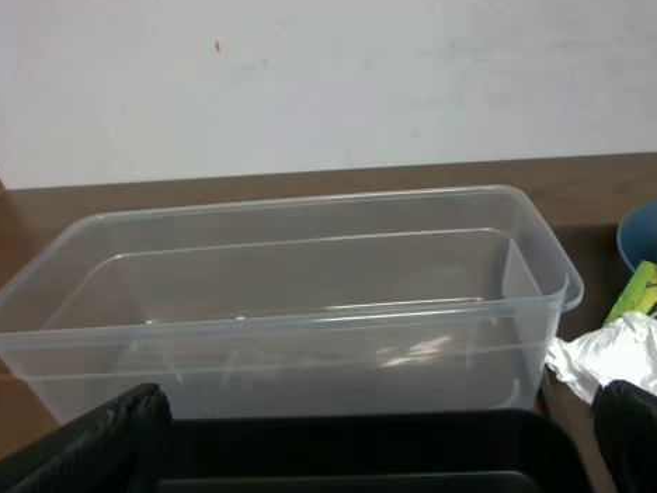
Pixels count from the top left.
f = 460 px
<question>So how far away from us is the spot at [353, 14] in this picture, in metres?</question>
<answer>0.502 m</answer>
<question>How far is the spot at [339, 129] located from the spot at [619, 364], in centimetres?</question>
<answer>42.2 cm</answer>
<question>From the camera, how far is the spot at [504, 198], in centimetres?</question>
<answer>30.3 cm</answer>
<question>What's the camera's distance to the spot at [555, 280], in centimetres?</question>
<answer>23.5 cm</answer>
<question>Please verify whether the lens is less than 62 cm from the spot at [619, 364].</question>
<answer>yep</answer>
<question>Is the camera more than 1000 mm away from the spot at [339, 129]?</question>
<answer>nope</answer>
